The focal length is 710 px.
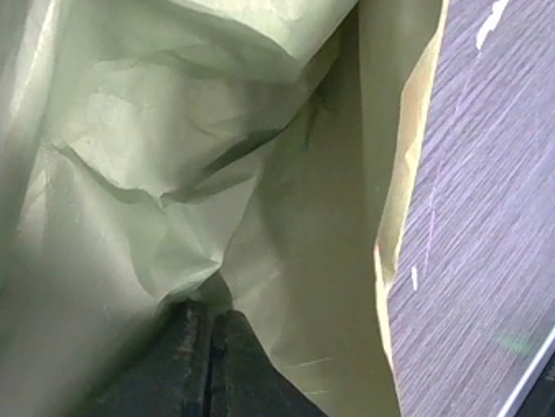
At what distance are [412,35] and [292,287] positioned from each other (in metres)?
0.050

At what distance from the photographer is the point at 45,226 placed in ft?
0.332

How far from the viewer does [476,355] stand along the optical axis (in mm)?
278

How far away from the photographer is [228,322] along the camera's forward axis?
131mm

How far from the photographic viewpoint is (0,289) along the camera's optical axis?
9.8 cm

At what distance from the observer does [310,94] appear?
127mm

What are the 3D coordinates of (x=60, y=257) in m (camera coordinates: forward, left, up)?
(0.102, 0.032, -0.007)

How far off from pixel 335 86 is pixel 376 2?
16mm

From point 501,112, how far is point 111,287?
191 mm

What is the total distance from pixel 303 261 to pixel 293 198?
12 millimetres

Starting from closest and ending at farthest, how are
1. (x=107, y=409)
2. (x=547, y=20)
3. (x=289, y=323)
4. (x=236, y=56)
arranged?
(x=107, y=409)
(x=236, y=56)
(x=289, y=323)
(x=547, y=20)

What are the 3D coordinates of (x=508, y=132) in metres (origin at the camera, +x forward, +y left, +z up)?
(0.265, -0.082, 0.027)

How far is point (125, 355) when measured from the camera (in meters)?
0.109

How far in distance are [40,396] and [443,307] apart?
0.175 metres

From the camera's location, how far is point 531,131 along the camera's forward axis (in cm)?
28.1

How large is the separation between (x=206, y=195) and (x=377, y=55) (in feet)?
0.123

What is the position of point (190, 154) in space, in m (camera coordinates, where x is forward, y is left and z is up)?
(0.119, 0.015, 0.009)

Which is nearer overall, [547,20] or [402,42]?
[402,42]

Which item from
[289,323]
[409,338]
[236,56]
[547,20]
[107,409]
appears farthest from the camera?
[547,20]

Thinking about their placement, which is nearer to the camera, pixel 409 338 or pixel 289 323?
pixel 289 323

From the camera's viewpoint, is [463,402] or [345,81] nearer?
[345,81]

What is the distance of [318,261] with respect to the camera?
0.439ft

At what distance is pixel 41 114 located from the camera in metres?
0.089
